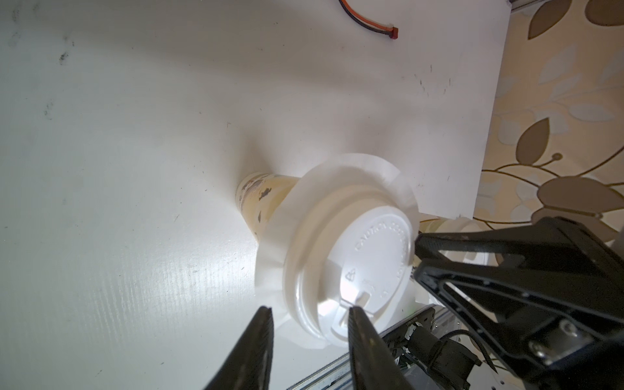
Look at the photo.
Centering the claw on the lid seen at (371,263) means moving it 33 mm right and 3 mm up.
